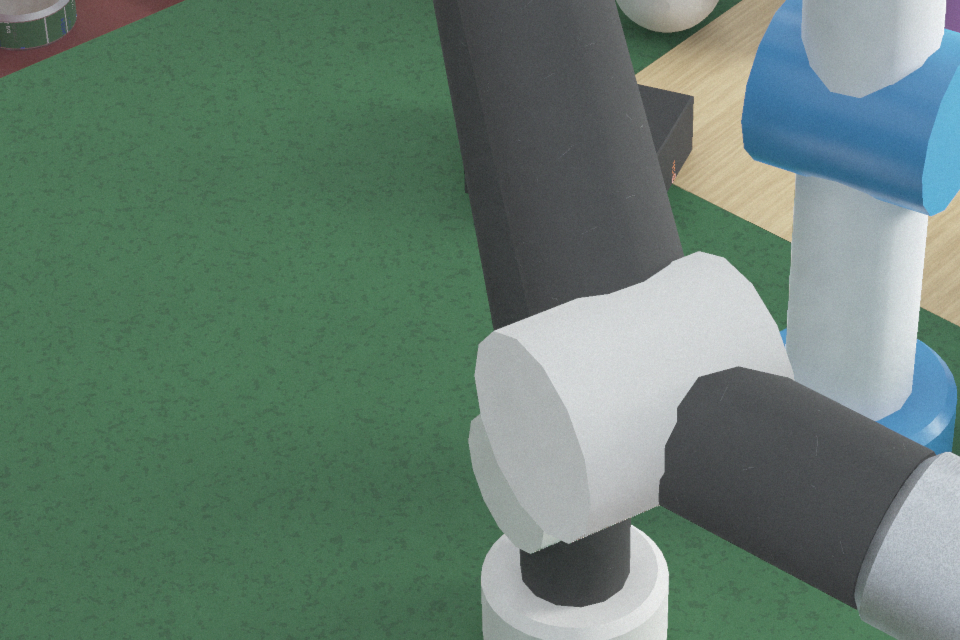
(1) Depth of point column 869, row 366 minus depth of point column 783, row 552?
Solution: Point column 869, row 366 is 0.464 metres farther back.
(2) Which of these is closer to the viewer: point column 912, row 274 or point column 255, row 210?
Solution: Point column 912, row 274 is nearer.
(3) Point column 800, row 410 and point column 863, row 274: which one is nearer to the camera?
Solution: Closer: point column 800, row 410
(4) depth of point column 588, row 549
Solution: The depth is 1.074 metres.
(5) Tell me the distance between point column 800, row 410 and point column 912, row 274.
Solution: Roughly 0.453 metres.
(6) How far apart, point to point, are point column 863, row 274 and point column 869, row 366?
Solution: About 0.046 metres, straight-line.
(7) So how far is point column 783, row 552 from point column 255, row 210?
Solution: Somewhere around 0.680 metres.
